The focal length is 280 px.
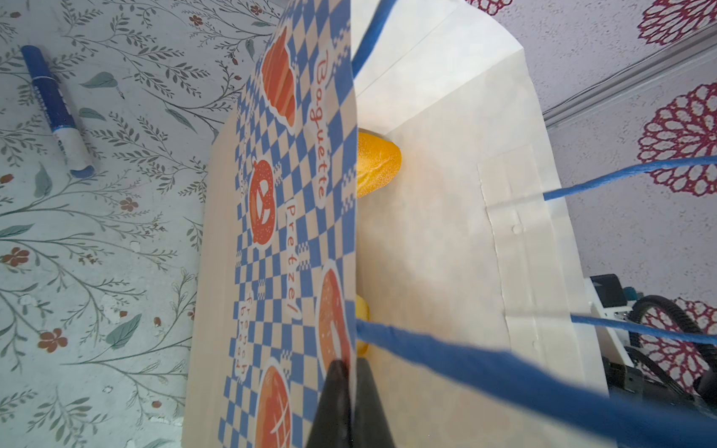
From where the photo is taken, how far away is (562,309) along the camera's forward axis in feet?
0.623

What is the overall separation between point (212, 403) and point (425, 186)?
235 millimetres

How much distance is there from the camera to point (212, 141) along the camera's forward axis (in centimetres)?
34.6

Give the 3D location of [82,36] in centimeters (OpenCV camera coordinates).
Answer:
(-30.4, -19.5, 29.7)

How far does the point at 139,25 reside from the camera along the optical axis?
1.080 ft

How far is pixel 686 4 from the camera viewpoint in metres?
0.498

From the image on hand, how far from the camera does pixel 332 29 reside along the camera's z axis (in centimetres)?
9.8

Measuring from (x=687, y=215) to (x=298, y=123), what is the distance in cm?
80.2

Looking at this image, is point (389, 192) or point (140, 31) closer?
point (389, 192)

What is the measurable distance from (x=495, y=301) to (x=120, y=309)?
339 millimetres

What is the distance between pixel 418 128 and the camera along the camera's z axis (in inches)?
10.53

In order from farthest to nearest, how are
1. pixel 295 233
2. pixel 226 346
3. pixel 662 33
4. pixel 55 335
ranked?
pixel 662 33 → pixel 55 335 → pixel 226 346 → pixel 295 233

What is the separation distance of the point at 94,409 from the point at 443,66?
40.2cm

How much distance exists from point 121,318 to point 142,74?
0.844 feet

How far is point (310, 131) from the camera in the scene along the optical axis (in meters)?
0.110

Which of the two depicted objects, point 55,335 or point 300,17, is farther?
point 55,335

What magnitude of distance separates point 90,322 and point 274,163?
0.864 ft

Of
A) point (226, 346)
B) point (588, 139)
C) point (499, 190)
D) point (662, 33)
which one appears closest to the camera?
point (226, 346)

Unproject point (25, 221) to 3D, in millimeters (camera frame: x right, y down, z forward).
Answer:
(-303, -2, 249)

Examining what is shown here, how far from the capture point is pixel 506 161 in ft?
0.707

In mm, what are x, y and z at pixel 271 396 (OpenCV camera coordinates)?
(-40, 73, 130)

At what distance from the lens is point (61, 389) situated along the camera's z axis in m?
0.242

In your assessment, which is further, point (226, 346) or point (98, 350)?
point (98, 350)
